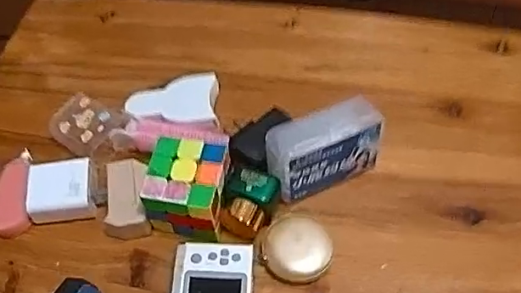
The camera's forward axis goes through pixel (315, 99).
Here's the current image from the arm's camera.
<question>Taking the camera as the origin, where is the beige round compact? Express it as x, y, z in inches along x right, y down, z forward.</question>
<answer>(-0.8, 3.2, 14.6)</answer>
